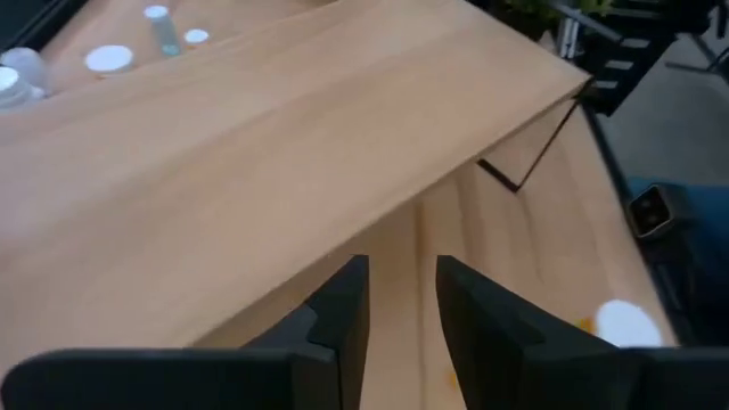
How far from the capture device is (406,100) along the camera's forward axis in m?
0.253

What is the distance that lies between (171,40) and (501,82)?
0.421m

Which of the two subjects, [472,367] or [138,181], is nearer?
[472,367]

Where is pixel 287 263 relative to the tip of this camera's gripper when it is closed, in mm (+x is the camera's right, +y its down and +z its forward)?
(-48, 8, 68)

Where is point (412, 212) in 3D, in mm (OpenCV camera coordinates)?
(47, 4, 382)

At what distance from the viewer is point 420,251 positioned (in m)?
0.358

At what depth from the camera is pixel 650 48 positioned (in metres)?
0.647

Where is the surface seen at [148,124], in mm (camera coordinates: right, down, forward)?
(-133, -51, 222)

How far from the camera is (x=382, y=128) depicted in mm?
236

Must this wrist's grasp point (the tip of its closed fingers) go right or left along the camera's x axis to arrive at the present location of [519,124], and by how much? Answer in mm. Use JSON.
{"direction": "right", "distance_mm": 94}

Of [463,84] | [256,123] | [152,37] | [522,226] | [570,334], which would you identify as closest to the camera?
[570,334]

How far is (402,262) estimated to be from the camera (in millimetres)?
350

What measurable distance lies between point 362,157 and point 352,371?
159 mm

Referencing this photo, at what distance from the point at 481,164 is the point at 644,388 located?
0.413 m

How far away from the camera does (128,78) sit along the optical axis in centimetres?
24.5

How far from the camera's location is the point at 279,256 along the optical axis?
0.589 ft

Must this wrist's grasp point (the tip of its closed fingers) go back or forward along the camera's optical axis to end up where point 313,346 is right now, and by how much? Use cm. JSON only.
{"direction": "back", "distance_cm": 5.2}

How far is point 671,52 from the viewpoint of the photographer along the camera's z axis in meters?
2.195

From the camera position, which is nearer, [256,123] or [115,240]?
[115,240]

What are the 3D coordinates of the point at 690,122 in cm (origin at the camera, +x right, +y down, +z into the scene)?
(159.1, -42.2, 179.1)

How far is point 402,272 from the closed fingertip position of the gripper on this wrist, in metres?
0.239

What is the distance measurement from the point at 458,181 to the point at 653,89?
7.098 ft

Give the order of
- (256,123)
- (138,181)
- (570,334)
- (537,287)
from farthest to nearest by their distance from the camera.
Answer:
1. (537,287)
2. (256,123)
3. (138,181)
4. (570,334)

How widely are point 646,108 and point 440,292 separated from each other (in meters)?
2.277

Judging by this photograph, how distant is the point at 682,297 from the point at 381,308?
11.27 inches

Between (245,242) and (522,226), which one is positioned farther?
(522,226)

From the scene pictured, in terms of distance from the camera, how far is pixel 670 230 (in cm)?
34.7
